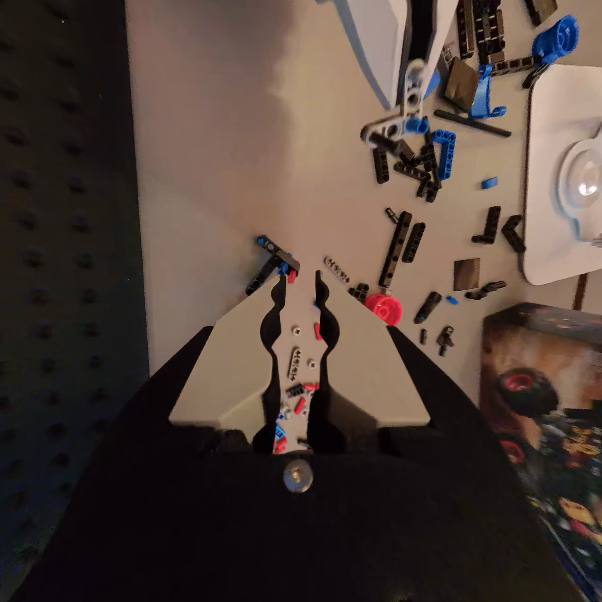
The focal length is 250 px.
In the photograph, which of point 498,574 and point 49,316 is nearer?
point 498,574

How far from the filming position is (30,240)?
0.142m

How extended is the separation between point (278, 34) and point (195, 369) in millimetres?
235

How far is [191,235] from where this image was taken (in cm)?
18.5

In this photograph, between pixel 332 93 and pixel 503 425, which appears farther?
pixel 503 425

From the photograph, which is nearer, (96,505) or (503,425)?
(96,505)

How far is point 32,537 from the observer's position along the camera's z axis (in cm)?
16.7

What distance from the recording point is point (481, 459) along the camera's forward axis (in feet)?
0.183

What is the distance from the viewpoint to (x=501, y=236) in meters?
0.278

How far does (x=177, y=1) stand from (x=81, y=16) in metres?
0.059

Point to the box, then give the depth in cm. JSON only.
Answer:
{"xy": [547, 407], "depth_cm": 23.9}

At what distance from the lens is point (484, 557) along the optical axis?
0.040m

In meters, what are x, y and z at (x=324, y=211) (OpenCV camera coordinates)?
(0.020, -0.076, 0.213)

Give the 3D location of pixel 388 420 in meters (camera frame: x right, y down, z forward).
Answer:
(0.022, 0.030, 0.063)

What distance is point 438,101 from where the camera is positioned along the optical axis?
227mm

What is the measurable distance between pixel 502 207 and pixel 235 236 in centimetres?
28.2

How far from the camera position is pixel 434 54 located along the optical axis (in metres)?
0.093

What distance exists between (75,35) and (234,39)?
92 millimetres
